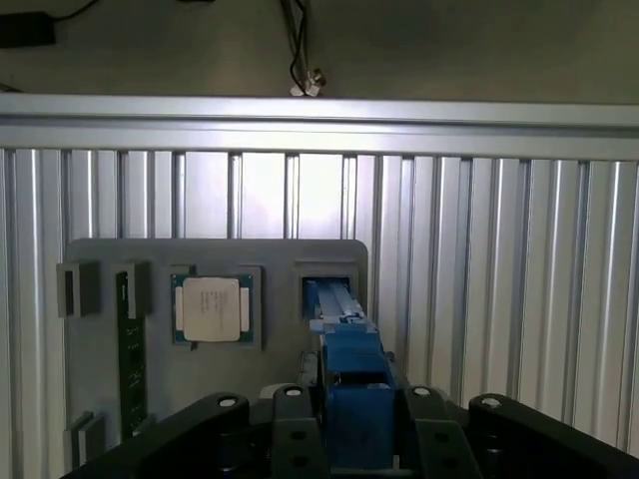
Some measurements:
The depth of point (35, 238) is 10.8 inches.
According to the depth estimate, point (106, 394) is 10.9 inches from the camera.
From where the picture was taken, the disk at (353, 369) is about 4.7 inches away.
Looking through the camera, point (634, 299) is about 10.7 inches away.
